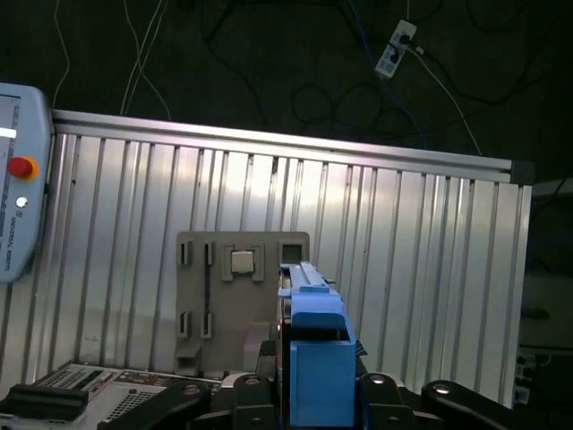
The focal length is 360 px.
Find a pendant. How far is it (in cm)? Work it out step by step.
Pixel: (13, 193)
Edge pixels: (26, 86), (26, 267)
Apparent size = 267 - 86 = 181 px
Physical size ≈ 27.2 cm
Distance from the camera = focal length × physical size / apparent size = 360 × 27.2 / 181 = 54.1 cm
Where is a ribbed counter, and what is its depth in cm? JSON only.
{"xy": [412, 242], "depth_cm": 56.7}
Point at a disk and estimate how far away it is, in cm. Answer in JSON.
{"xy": [316, 351], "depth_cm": 11.4}
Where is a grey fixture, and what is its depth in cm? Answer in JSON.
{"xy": [235, 301], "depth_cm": 55.3}
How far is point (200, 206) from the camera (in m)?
0.566
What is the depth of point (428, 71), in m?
1.409
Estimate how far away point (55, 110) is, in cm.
56.5
